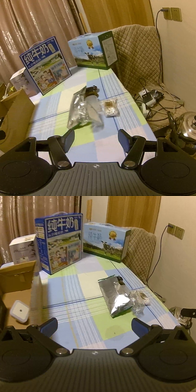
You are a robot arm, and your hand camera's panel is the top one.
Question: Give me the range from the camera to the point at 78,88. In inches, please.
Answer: 22.2

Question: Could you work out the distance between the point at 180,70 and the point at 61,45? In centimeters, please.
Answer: 149.6

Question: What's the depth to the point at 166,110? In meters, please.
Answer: 0.681

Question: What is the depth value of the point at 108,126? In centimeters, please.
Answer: 34.7

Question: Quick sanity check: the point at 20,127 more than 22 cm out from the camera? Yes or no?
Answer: yes

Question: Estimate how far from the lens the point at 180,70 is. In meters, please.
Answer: 0.620

